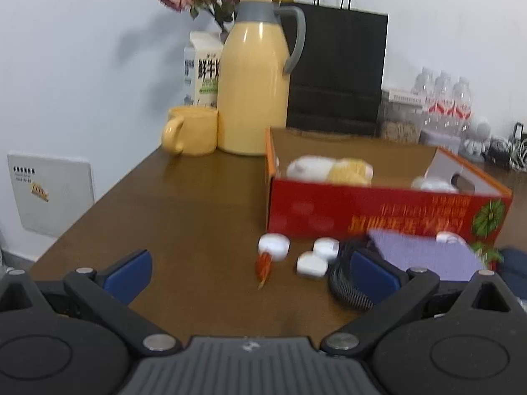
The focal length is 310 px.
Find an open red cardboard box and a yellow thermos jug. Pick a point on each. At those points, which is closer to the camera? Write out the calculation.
Open red cardboard box: pixel (379, 217), depth ≈ 30.8 cm
Yellow thermos jug: pixel (254, 83), depth ≈ 53.9 cm
Compare the depths: 30.8 < 53.9
Closer: open red cardboard box
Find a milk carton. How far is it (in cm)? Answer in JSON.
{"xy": [204, 71], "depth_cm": 61.4}
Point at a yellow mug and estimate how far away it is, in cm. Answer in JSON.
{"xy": [191, 131], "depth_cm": 54.9}
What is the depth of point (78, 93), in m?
0.834
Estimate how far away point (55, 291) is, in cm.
8.0
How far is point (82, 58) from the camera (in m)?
0.794
